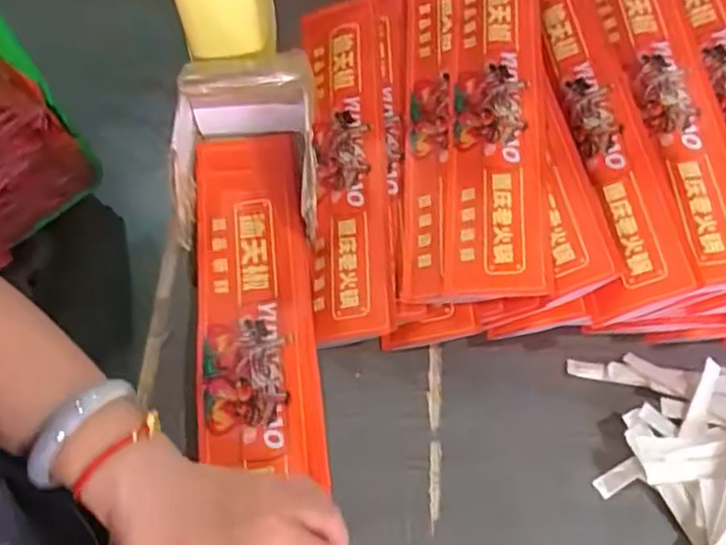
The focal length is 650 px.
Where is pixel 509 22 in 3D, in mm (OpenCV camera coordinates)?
(124, -207, 557)

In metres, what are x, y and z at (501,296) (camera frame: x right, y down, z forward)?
(0.096, 0.018, 0.444)

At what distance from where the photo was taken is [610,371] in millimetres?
454

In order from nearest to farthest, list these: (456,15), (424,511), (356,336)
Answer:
(424,511), (356,336), (456,15)

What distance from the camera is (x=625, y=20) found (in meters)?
0.532

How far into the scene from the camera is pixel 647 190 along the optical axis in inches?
17.51

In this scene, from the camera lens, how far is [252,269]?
1.616 ft

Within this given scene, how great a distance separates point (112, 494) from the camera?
13.04 inches

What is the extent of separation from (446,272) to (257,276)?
0.141 m

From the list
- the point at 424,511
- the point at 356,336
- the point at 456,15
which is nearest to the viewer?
the point at 424,511

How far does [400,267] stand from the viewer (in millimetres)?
476

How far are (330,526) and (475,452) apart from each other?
0.119 meters

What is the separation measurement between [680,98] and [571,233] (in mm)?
141

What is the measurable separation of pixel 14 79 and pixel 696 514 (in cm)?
127.2

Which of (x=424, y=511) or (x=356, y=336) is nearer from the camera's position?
(x=424, y=511)

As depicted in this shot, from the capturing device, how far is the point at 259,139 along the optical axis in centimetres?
55.9

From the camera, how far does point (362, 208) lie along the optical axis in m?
0.501

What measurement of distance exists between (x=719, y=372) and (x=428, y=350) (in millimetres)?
207

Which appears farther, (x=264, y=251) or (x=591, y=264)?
(x=264, y=251)

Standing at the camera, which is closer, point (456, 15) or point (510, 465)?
point (510, 465)

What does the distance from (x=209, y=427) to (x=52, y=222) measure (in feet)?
3.108

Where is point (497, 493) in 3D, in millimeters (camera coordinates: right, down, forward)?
(89, 147, 416)

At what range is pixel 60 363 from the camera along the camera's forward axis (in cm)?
36.8
